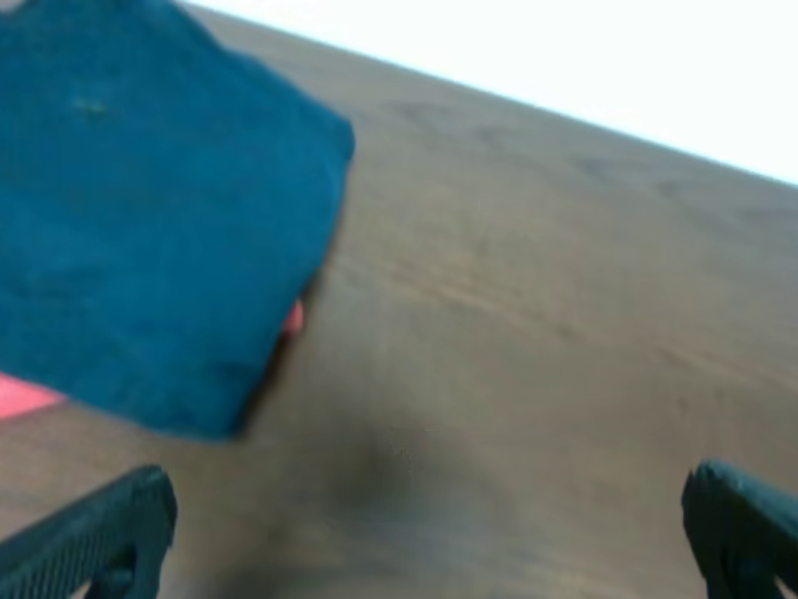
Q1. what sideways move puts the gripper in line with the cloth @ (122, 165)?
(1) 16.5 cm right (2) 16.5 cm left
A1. 2

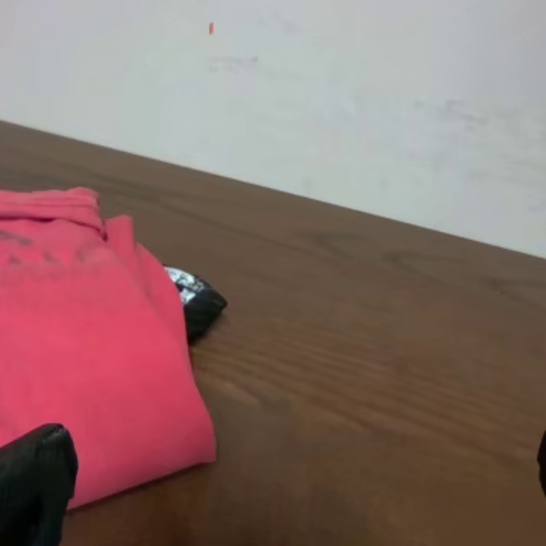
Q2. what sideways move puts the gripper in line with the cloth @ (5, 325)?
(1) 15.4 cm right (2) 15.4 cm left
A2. 2

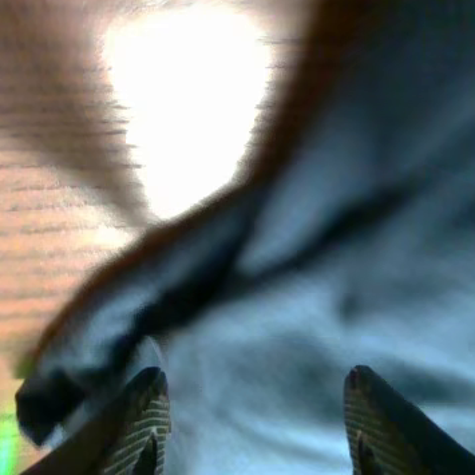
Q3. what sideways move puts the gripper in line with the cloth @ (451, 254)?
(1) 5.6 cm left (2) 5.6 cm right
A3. 2

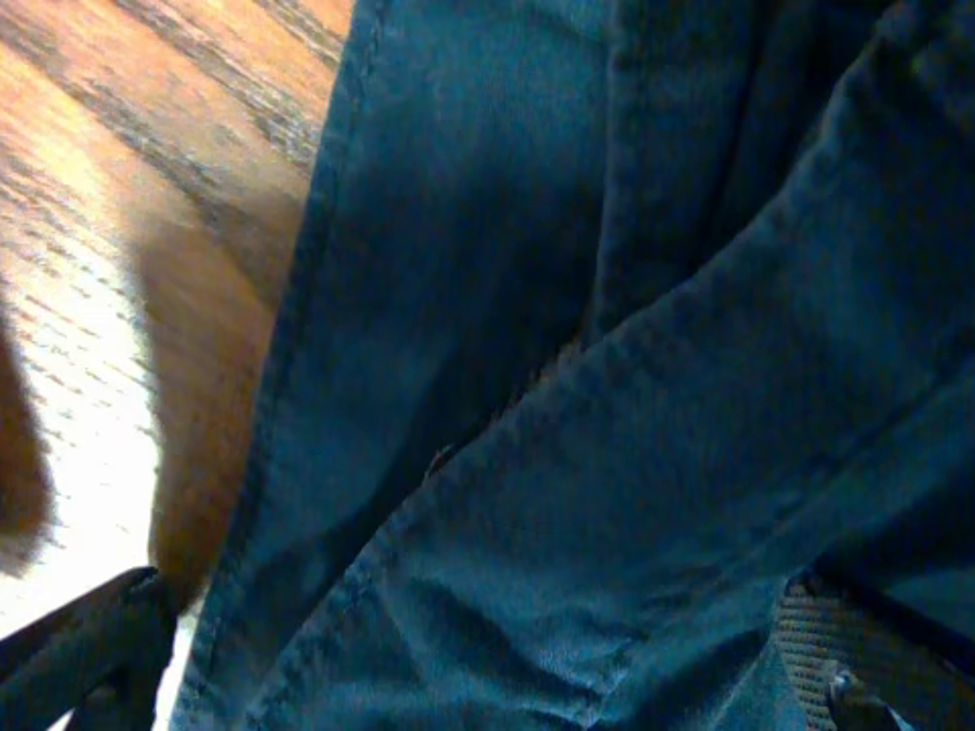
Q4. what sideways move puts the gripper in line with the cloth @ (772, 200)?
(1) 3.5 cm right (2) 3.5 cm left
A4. 1

